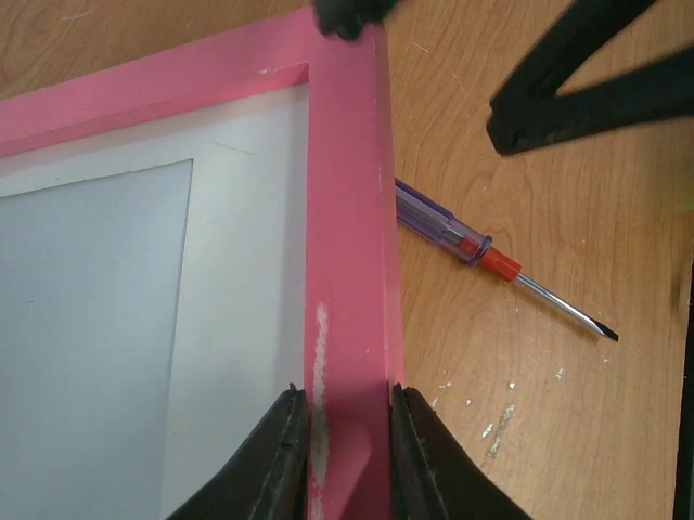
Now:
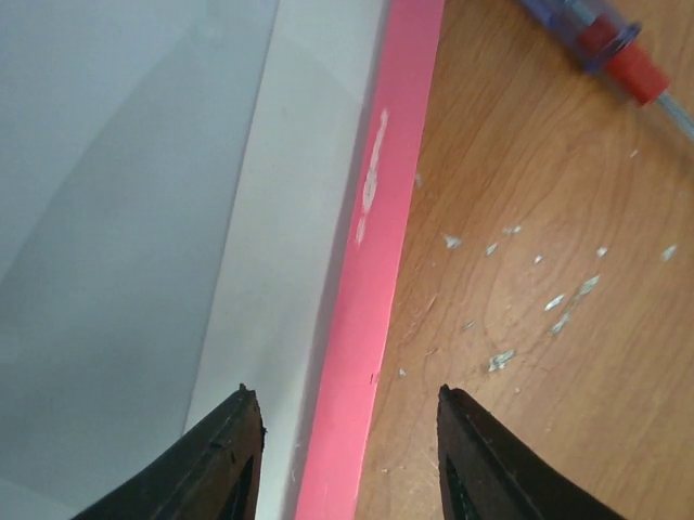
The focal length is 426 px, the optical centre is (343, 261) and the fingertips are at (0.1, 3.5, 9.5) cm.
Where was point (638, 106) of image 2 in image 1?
[508, 282]
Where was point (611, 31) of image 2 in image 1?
[475, 244]
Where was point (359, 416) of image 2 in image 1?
out of view
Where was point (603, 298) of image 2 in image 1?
[521, 418]
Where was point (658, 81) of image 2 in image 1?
[513, 267]
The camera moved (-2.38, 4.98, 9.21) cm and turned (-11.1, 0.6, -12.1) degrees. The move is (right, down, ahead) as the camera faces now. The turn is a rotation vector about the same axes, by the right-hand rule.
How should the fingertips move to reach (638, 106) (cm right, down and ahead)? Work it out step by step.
Match in image 1: (508, 282)
Lens distortion: small
With the camera's turn undone = (508, 282) rotated by (11.1, -0.6, 12.1) degrees = (504, 234)
Disparity in x = 504 - 638 = -134 px
Pixels from centre = 504 - 343 = 161 px
Depth = (focal length * move right - pixels from centre * move ahead) / disparity = (426 * (-2.38) - 161 * 9.21) / (-134) = (-1013.88 - 1482.81) / (-134) = -2496.69 / (-134) = 18.6 cm
Right of the camera ~ 13.1 cm
Down from the camera ~ -6.9 cm
From the fingertips = (right, down, depth) - fingertips = (13.1, -6.9, 18.6) - (0.1, 3.5, 9.5) = (13.0, -10.4, 9.1) cm
Between the fingers? no
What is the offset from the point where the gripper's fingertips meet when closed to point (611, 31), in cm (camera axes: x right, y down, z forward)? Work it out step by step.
Match in image 1: (475, 244)
Lens distortion: small
With the camera's turn undone = (475, 244) rotated by (11.1, -0.6, 12.1) degrees = (482, 189)
Disparity in y = 189 - 31 = 158 px
Pixels from centre = 189 - 261 = -72 px
Depth = (focal length * move down - pixels from centre * move ahead) / disparity = (426 * 4.98 - (-72) * 9.21) / 158 = (2121.48 - (-663.12)) / 158 = 2784.6 / 158 = 17.6 cm
Right of the camera ~ 11.2 cm
Down from the camera ~ -9.6 cm
From the fingertips = (right, down, depth) - fingertips = (11.2, -9.6, 17.6) - (0.1, 3.5, 9.5) = (11.1, -13.1, 8.1) cm
Between the fingers? no
